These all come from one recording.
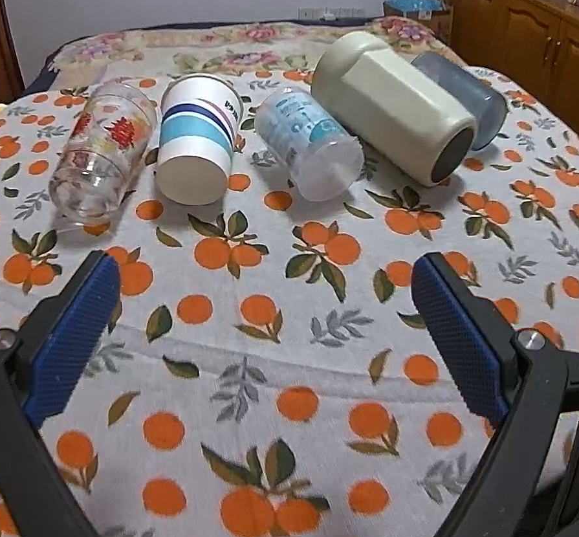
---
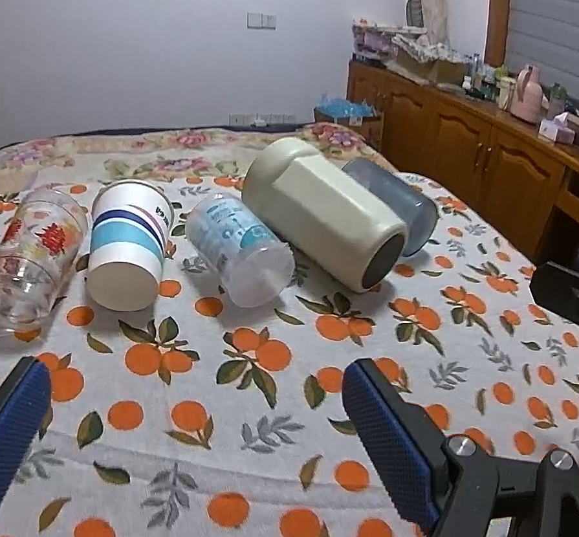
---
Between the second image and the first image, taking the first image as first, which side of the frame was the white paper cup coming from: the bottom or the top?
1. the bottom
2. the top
2
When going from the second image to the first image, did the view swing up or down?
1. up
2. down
2
